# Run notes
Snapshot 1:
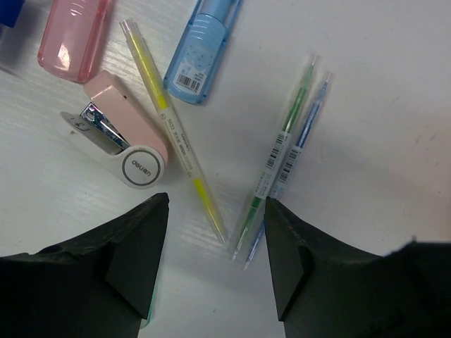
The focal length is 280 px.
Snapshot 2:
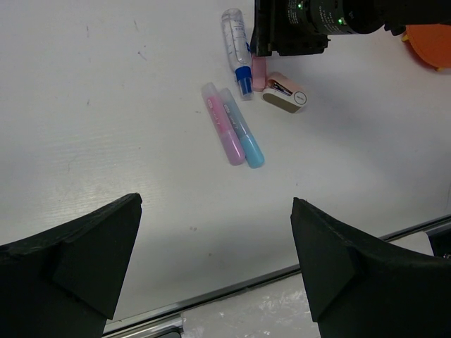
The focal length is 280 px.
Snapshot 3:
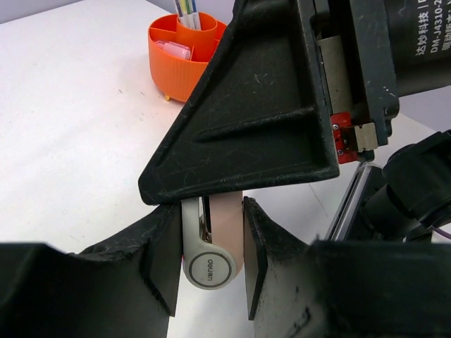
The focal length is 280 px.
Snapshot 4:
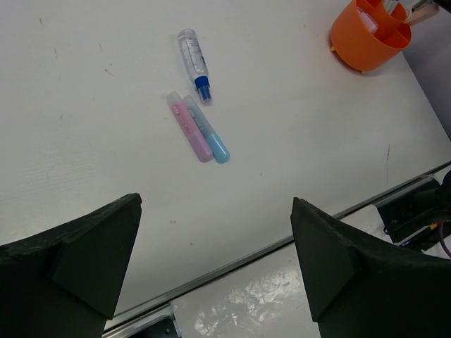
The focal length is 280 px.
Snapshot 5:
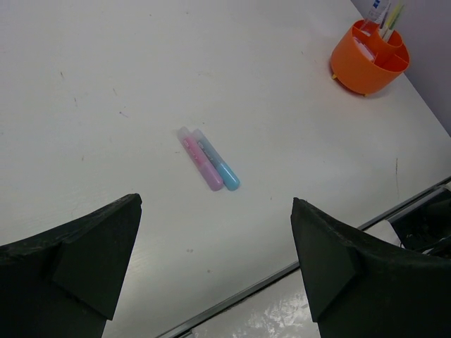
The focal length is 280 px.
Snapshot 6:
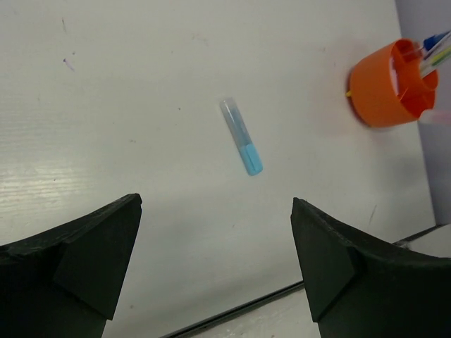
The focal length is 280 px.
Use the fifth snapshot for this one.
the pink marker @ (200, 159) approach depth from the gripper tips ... 217 millimeters
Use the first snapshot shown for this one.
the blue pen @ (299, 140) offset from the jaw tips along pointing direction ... 57 millimeters
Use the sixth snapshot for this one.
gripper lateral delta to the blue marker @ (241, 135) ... 27 millimeters right
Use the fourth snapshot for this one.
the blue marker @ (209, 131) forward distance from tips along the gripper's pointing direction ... 239 millimeters
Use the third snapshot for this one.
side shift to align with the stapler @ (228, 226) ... 7 millimeters right
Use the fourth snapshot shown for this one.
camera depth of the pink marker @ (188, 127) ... 421 millimeters
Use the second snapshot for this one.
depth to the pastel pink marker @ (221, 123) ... 377 millimeters
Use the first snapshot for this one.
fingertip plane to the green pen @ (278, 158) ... 48 millimeters
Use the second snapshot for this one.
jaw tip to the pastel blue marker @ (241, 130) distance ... 245 millimeters
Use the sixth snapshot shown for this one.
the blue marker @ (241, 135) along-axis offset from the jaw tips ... 215 millimeters
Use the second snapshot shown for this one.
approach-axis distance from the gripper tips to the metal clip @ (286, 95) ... 257 millimeters
